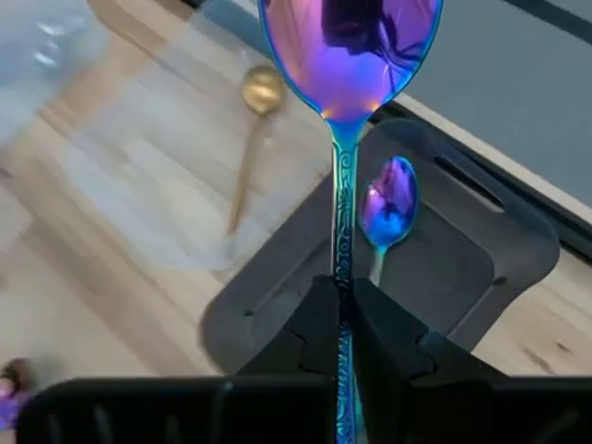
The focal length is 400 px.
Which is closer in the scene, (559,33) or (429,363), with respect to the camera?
(429,363)

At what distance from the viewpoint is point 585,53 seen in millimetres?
345

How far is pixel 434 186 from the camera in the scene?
32.2 centimetres

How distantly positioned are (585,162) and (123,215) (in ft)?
1.274

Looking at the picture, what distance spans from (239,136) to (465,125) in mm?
195

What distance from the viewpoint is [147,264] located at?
343mm

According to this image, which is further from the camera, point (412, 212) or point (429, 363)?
point (412, 212)

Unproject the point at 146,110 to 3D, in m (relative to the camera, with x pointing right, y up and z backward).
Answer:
(-0.141, 0.105, -0.384)

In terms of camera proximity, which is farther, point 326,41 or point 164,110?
point 164,110

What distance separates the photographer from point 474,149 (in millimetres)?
324

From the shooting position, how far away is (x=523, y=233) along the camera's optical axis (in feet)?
0.990

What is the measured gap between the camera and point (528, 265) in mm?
296

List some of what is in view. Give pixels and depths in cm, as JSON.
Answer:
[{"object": "dark bin", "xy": [437, 247], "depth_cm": 31.0}]

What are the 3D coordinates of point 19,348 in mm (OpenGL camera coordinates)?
(-230, -105, -340)

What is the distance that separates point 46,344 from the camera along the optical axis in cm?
33.7

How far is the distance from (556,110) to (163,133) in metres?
0.345

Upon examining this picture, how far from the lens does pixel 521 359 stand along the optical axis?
0.283m

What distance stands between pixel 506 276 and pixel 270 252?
0.601ft
